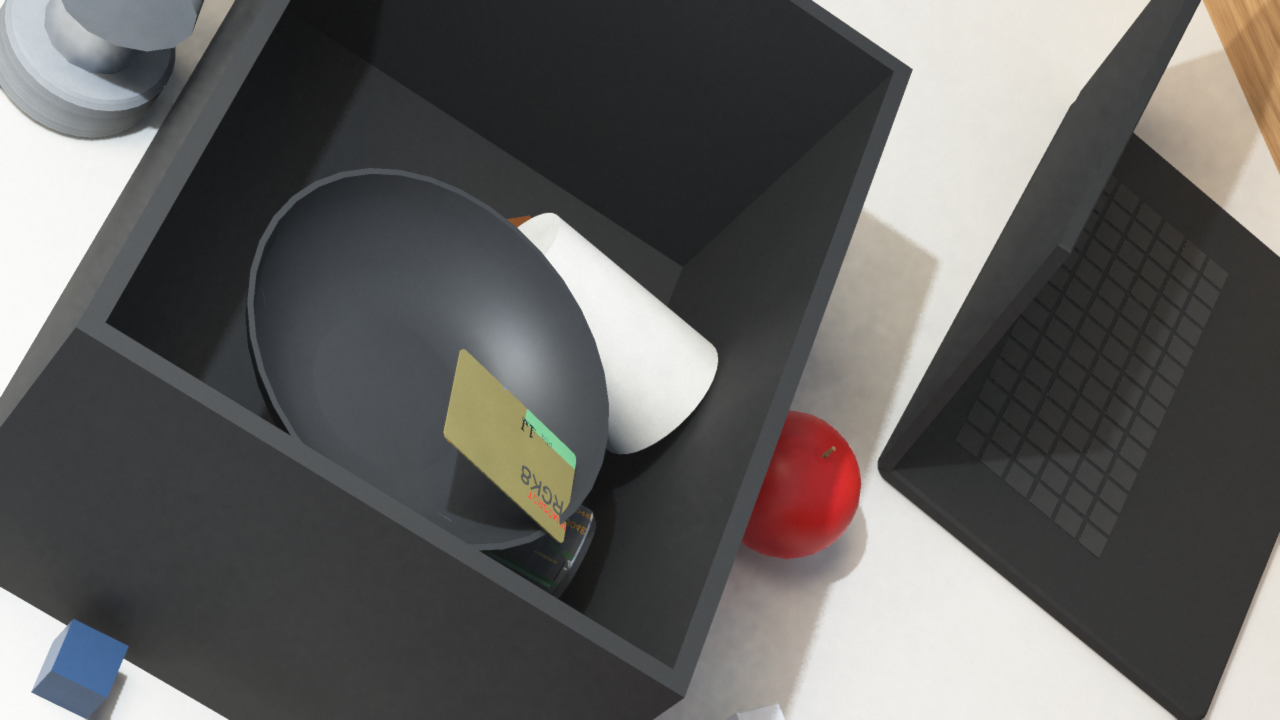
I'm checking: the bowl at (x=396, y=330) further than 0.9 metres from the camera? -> yes
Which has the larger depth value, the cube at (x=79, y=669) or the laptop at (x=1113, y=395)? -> the laptop
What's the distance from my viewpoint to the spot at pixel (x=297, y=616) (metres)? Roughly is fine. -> 1.3 metres
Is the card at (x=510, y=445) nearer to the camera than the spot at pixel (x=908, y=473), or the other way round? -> the card at (x=510, y=445)
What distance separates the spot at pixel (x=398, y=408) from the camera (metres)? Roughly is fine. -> 1.3 metres
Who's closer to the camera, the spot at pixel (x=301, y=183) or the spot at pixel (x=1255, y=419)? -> the spot at pixel (x=301, y=183)
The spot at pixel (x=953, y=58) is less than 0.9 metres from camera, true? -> no
